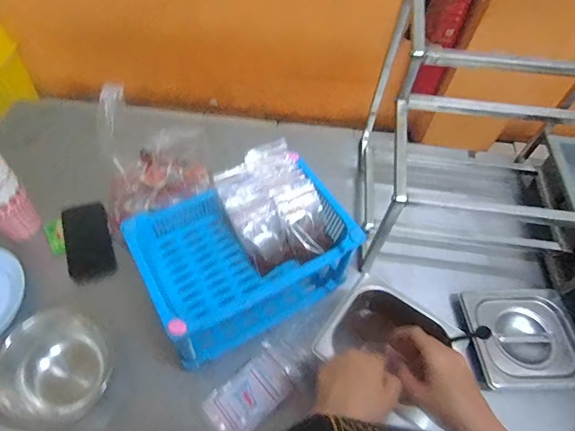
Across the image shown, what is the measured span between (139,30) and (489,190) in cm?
194.3

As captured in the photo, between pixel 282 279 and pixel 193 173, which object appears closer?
pixel 282 279

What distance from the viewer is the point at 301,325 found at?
2.354 ft

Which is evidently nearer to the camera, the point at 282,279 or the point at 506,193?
the point at 282,279

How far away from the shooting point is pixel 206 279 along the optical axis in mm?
600

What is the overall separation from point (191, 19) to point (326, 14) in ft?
2.318

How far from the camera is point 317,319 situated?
726 mm

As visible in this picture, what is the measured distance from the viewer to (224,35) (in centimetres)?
214.3

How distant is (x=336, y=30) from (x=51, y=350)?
5.971 feet

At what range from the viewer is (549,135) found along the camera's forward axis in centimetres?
93.4

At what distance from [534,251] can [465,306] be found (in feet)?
0.596

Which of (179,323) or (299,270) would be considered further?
(299,270)

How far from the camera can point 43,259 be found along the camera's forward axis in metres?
0.734

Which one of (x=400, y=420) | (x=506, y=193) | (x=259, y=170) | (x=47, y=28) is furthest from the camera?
(x=47, y=28)

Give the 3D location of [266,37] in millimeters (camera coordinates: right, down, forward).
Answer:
(-115, -940, 2125)

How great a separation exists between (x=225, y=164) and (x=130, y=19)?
1.349 metres

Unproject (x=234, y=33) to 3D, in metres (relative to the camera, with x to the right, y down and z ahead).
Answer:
(-0.285, -0.969, 2.123)

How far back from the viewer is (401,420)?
56.2 centimetres

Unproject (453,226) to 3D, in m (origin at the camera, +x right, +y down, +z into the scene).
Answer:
(0.328, 0.022, 0.839)

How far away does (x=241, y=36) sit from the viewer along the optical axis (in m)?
2.140

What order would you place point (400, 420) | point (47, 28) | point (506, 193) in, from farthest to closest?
point (47, 28) > point (506, 193) > point (400, 420)

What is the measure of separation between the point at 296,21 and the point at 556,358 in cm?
179.1

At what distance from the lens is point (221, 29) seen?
211.2 centimetres
